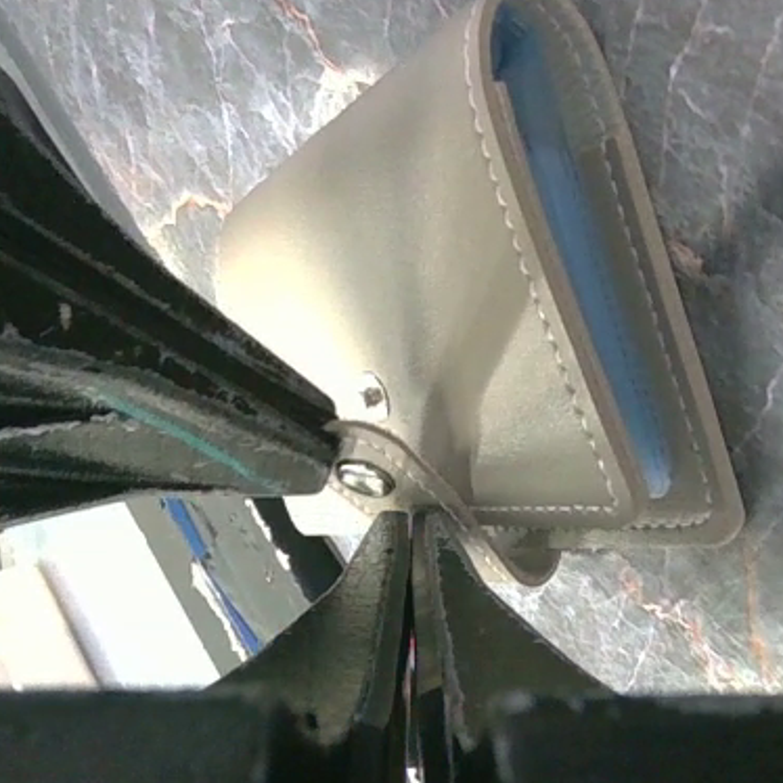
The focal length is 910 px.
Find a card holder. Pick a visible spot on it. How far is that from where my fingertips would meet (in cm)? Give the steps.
Where the fingertips would meet: at (413, 528), depth ≈ 14.9 cm
Card holder: at (461, 319), depth ≈ 12.3 cm
Ahead = object depth - fingertip depth = 12.3 - 14.9 = -2.6 cm
Right of the fingertips ≈ 0.7 cm
Down from the fingertips ≈ -3.1 cm
Distance = sqrt(ahead^2 + right^2 + down^2) = sqrt((-2.6)^2 + 0.7^2 + (-3.1)^2) = 4.1 cm
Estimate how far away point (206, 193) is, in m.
0.231
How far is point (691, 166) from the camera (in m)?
0.114
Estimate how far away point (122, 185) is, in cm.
27.9
